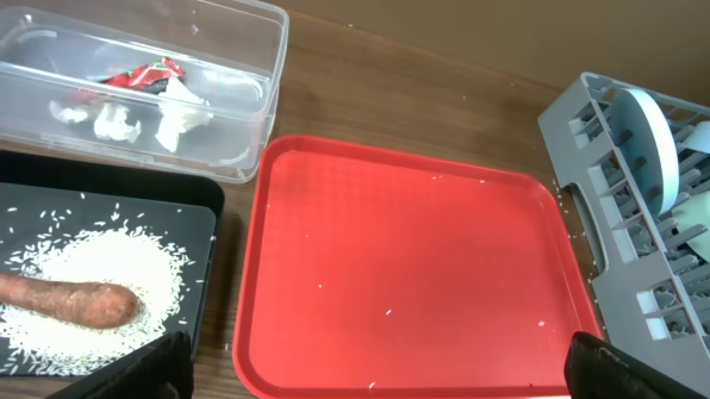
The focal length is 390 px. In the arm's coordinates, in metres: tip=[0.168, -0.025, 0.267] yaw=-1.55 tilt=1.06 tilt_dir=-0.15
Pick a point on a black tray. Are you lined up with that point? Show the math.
Black tray: at (45, 182)
Where the gripper would land if lowered vertically: below the picture
Offset right in the picture ≈ -0.247 m
Offset up in the picture ≈ 0.197 m
Picture right, in the arm's axes = (cos(yaw), sin(yaw)) = (cos(-1.55), sin(-1.55)) = (0.021, -1.000)
Picture up, in the arm's axes = (-sin(yaw), cos(yaw)) = (1.000, 0.021)
Move = offset right · picture right + offset up · picture up = -0.247 · (0.021, -1.000) + 0.197 · (1.000, 0.021) = (0.192, 0.251) m
Target = tip + move = (0.168, -0.025) + (0.192, 0.251) = (0.360, 0.226) m
Distance to move = √(0.192² + 0.251²) = 0.316 m
Lined up (within 0.02 m)? 0.316 ≥ 0.02, so no
